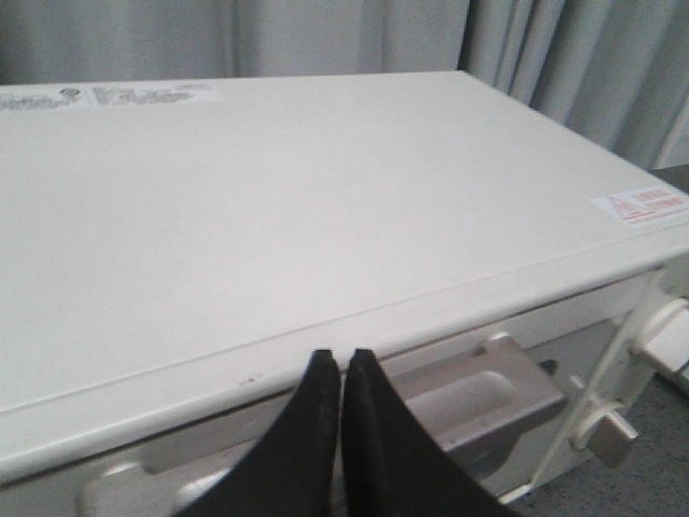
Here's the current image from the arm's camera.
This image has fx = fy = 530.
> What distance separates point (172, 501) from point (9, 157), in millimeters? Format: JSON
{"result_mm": 155}
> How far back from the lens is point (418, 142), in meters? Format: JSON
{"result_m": 0.264}
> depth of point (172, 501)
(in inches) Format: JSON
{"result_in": 4.6}
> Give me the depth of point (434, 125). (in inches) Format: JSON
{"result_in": 11.2}
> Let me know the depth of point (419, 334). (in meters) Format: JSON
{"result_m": 0.156}
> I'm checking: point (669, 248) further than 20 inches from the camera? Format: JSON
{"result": false}
